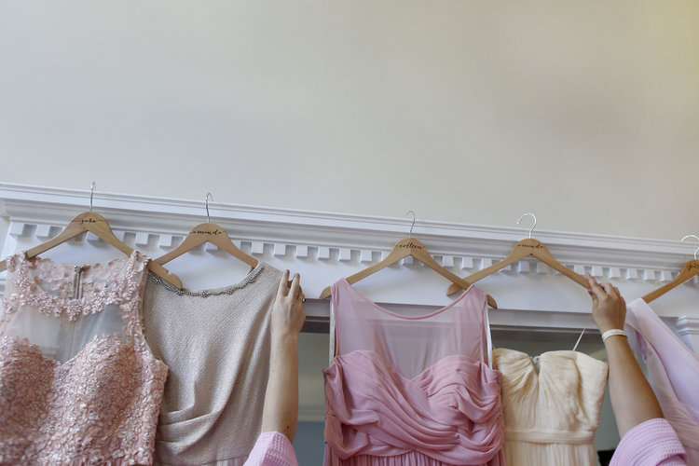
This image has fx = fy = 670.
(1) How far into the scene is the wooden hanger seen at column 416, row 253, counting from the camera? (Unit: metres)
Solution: about 1.75m
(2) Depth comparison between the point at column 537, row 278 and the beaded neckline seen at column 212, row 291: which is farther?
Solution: the point at column 537, row 278
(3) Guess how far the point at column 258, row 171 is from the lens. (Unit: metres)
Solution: about 1.87m
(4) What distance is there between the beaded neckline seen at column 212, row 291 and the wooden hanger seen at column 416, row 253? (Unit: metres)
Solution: about 0.53m
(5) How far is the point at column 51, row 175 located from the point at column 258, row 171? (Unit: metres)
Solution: about 0.53m
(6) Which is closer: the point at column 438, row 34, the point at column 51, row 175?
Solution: the point at column 51, row 175
